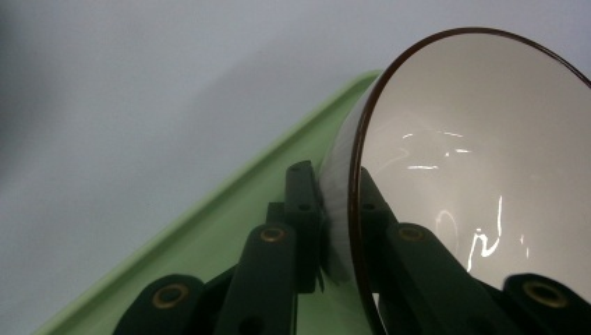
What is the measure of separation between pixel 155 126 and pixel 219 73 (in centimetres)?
3.6

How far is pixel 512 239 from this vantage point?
104 millimetres

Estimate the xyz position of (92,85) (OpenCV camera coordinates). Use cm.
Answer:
(-7.8, -3.1, 11.5)

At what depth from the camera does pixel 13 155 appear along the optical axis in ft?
0.34

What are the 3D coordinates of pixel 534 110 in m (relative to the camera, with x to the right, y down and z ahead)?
(0.076, -0.018, 0.096)

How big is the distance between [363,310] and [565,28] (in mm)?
287

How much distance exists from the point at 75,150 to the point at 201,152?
44 millimetres

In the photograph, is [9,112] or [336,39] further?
[336,39]

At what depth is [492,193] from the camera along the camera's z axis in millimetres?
110

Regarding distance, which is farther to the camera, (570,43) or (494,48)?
(570,43)

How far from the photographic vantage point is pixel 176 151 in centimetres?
12.0

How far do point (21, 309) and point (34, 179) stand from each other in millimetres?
42

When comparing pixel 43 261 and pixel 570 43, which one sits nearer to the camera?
pixel 43 261

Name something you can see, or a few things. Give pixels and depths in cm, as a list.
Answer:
- bowl [474,161]: 11.2 cm

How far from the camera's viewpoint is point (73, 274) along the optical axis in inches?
3.98

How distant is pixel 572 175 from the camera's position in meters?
0.10

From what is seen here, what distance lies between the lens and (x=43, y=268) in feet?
0.33

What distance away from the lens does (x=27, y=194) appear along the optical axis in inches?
4.00
